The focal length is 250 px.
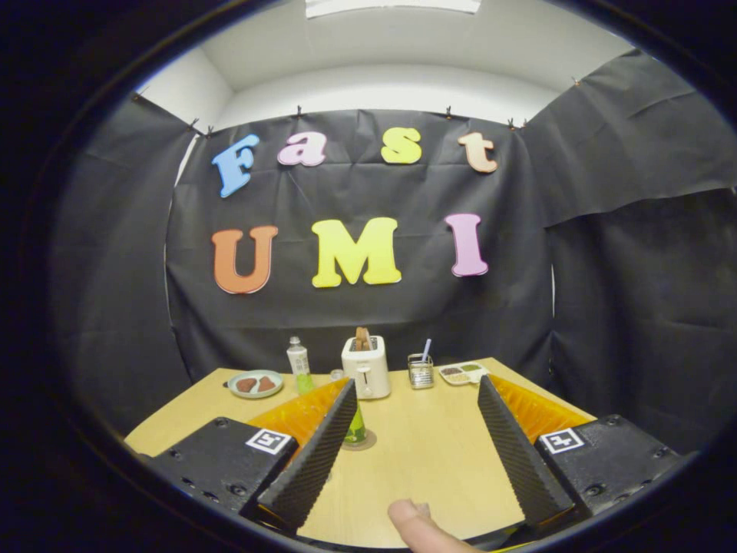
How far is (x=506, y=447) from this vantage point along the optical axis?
0.214 ft

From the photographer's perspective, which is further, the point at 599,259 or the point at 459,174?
the point at 459,174

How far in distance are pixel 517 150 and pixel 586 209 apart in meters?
0.572

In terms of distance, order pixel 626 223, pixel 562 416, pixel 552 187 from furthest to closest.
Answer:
pixel 552 187
pixel 626 223
pixel 562 416

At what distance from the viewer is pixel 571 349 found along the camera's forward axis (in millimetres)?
733

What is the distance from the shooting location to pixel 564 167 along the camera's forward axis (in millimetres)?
698

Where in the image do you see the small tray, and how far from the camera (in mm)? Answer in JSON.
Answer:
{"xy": [464, 373], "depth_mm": 692}

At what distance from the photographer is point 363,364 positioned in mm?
605

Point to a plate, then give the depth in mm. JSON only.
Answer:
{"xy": [255, 383], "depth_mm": 666}

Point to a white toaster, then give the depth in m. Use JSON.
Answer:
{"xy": [366, 365], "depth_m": 0.604}

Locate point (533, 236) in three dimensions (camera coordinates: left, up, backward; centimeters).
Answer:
(-72.6, 21.7, -91.3)

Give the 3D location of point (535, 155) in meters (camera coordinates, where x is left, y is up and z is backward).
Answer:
(-0.782, 0.715, -0.875)

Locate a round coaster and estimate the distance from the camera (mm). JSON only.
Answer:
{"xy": [368, 442], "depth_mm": 367}

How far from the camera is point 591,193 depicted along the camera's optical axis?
58.5 cm

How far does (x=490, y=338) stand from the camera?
0.912 metres

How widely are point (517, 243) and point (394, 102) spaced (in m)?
1.063

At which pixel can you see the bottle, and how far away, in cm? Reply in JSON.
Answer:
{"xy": [299, 365], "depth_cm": 64.9}

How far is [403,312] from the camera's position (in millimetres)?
923

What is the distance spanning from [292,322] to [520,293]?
94.0 centimetres

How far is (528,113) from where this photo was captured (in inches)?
39.11

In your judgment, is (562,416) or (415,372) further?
(415,372)

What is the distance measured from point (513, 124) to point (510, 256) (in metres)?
0.947
